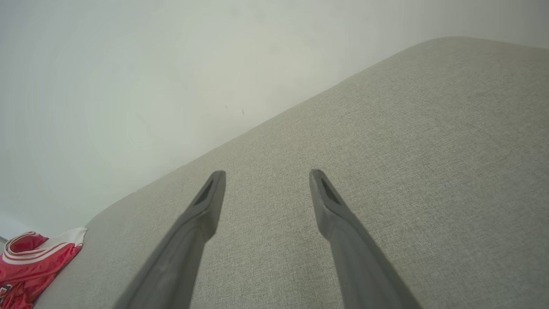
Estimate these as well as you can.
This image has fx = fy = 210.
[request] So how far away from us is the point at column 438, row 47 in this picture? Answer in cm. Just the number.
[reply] 35
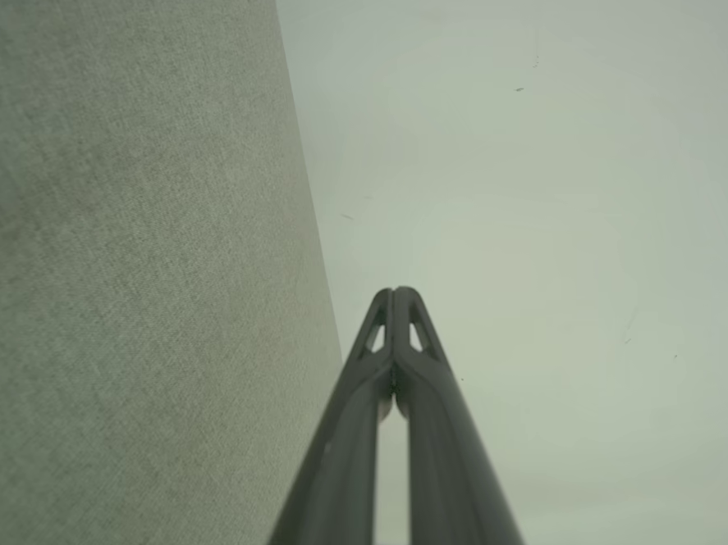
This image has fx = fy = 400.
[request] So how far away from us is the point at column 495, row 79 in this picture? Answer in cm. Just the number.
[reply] 45
